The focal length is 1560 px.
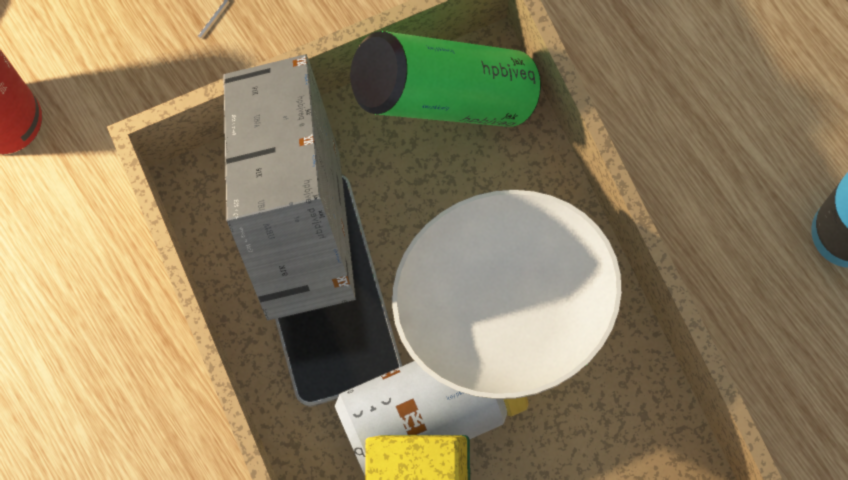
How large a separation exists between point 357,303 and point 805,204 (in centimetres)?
32.0

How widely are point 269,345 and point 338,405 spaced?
8.5 cm

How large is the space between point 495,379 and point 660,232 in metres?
0.183

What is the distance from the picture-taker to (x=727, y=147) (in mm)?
1102

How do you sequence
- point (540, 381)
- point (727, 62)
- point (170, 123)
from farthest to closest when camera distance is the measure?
1. point (727, 62)
2. point (170, 123)
3. point (540, 381)

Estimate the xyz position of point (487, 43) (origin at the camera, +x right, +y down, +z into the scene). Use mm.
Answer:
(46, -141, 1124)

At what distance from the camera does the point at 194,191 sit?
43.23 inches

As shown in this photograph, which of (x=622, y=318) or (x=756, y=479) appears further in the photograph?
(x=622, y=318)

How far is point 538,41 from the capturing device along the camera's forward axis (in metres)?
1.062

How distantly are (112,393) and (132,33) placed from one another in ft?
0.867

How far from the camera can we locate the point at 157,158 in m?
1.094

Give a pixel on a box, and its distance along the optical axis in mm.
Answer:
(285, 188), 939 mm

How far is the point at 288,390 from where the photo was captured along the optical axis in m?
1.059

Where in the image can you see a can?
(444, 80)

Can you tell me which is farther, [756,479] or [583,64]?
[583,64]

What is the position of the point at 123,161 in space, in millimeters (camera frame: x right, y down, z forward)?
(-198, -52, 1029)

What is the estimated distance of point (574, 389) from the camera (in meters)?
1.055

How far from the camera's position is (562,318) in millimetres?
1002

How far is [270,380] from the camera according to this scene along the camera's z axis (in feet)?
3.481
